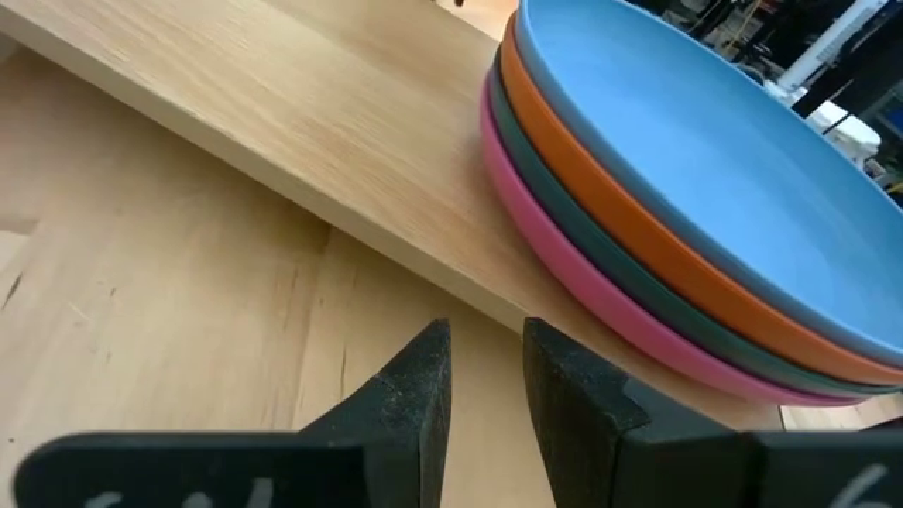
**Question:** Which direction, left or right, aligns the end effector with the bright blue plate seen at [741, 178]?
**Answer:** Looks like right.

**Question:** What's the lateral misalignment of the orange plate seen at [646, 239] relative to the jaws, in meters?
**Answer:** About 0.041m right, I think.

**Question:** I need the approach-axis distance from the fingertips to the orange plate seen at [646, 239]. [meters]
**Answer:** Approximately 0.018m.

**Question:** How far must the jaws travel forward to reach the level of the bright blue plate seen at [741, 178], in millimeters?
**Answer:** Around 140mm forward.

